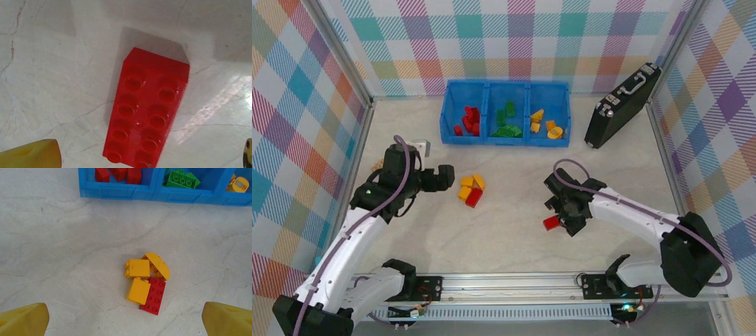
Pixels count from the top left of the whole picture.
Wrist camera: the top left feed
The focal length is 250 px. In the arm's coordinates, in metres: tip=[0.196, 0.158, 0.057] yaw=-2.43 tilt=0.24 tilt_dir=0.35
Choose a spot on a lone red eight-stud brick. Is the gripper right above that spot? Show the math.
Lone red eight-stud brick: at (147, 108)
Spot straight below the gripper: (164, 109)
Error right in the image ≈ -0.008 m
Error up in the image ≈ -0.001 m
Image right, in the arm's axes = (cos(yaw), sin(yaw)) = (cos(-2.43), sin(-2.43)) = (-0.757, -0.653)
Image up, in the arm's axes = (-sin(yaw), cos(yaw)) = (0.653, -0.757)
Move = error right · image right + error up · image up = -0.008 · (-0.757, -0.653) + (-0.001) · (0.653, -0.757) = (0.005, 0.006) m
New position = tip + move = (0.196, 0.158) + (0.005, 0.006) = (0.201, 0.164) m
Length of the move = √(0.005² + 0.006²) = 0.008 m
Lined up (within 0.02 m)? 0.008 < 0.02, so yes
